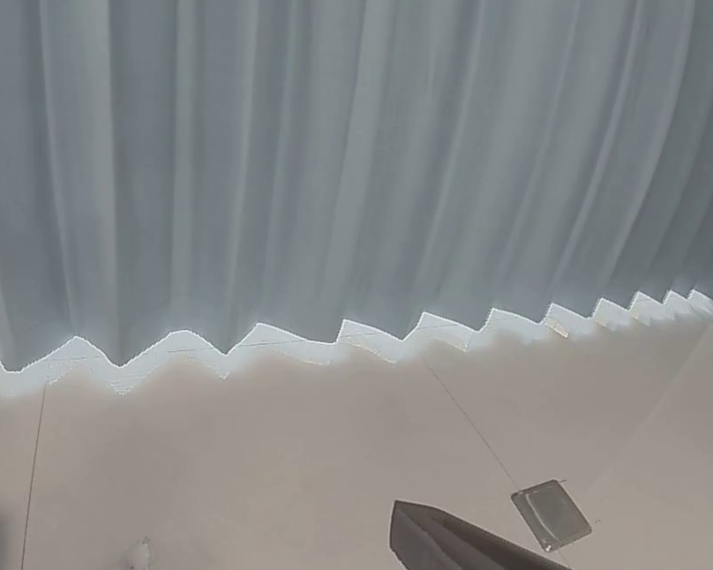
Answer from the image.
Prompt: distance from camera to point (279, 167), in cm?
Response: roughly 77.2 cm

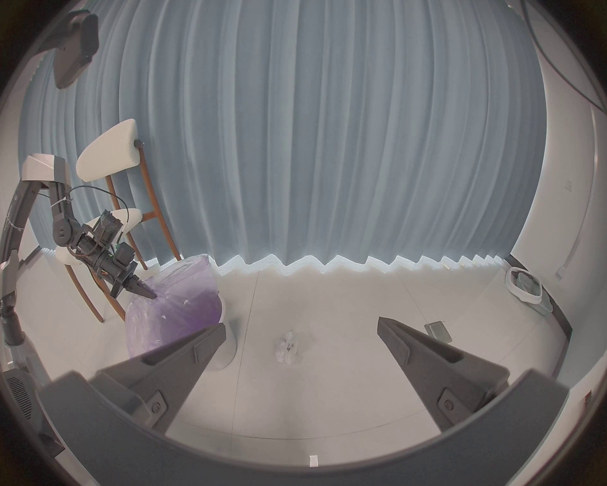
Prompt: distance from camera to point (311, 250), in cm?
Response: roughly 92.9 cm

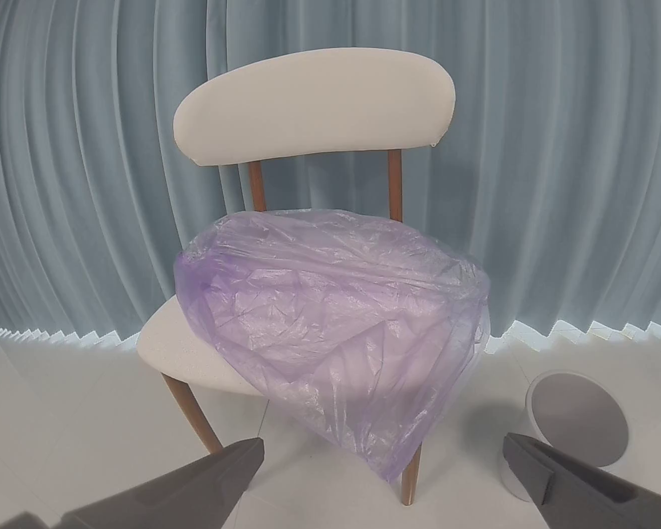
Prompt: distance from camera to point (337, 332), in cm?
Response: roughly 23.2 cm

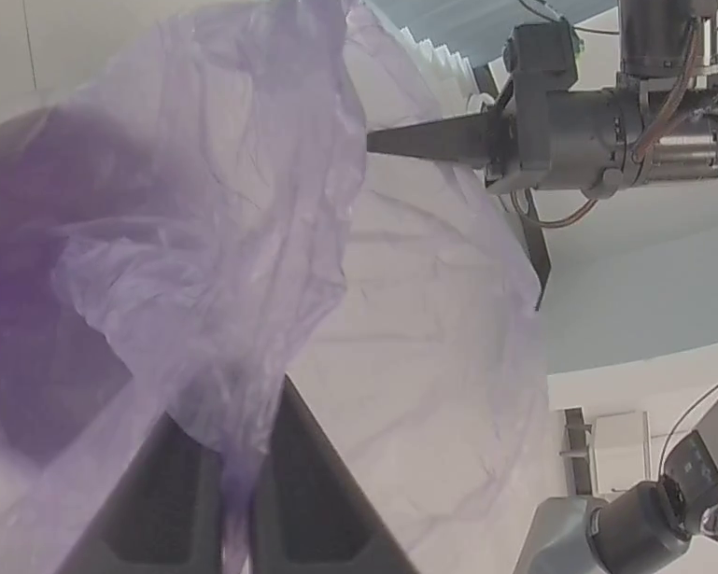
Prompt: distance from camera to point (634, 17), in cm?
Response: roughly 23.1 cm

